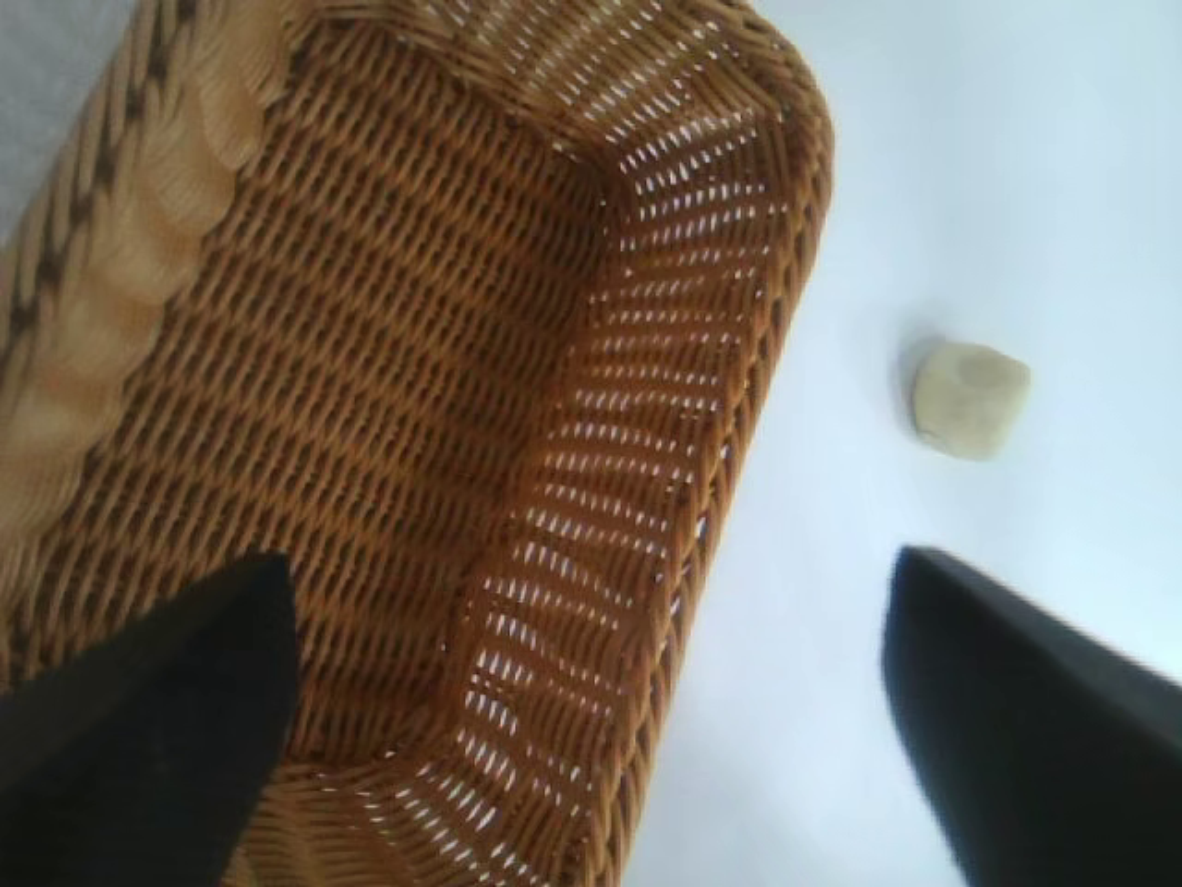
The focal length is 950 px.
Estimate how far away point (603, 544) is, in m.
0.30
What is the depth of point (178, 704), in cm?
9.2
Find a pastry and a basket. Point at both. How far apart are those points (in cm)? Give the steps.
Pastry: pixel (970, 394), depth ~ 48.0 cm
Basket: pixel (767, 333), depth ~ 29.2 cm
Offset across the image ~ 13.4 cm
Depth offset = 48.0 - 29.2 = 18.8 cm
Distance = sqrt(offset across the image**2 + depth offset**2) = sqrt(13.4**2 + 18.8**2) = 23.1 cm
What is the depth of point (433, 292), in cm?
31.5
